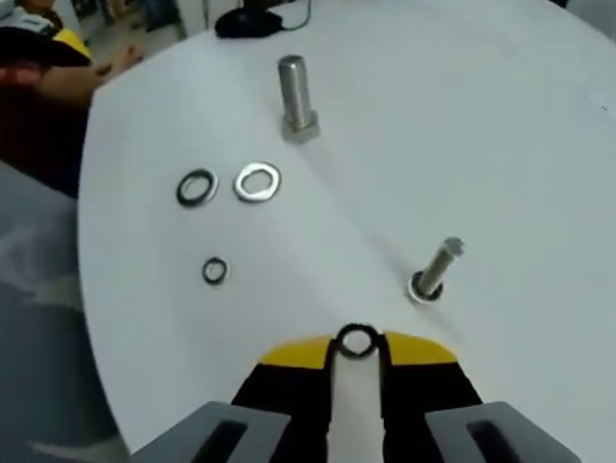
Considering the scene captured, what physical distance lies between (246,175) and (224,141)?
5.1cm

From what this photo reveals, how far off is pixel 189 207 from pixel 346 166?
0.123 m

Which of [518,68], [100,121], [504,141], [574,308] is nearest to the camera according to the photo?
[574,308]

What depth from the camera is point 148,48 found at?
2.378 metres

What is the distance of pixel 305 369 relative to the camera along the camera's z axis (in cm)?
8.3

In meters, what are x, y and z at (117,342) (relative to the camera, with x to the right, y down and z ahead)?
(-0.136, 0.080, 0.168)

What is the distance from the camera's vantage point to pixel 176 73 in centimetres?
33.0

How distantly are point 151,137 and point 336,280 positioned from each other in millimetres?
238

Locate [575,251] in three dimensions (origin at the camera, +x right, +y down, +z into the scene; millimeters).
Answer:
(193, 20, 153)

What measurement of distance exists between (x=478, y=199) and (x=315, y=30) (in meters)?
0.321

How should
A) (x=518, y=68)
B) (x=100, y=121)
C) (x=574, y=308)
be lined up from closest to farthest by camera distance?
(x=574, y=308)
(x=518, y=68)
(x=100, y=121)

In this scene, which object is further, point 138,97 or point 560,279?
point 138,97

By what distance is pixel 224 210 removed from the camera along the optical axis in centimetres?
20.9

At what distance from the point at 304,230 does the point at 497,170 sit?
156 mm

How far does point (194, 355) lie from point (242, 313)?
0.136 ft

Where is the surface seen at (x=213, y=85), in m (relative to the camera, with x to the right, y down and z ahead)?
(-0.113, -0.162, 0.298)

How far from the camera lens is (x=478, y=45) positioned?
0.975ft

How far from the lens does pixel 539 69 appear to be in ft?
0.872

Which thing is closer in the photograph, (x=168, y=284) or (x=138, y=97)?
(x=168, y=284)

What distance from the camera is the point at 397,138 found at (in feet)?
0.729

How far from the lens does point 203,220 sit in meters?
0.208

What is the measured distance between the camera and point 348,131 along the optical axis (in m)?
0.233

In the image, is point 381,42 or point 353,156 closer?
point 353,156
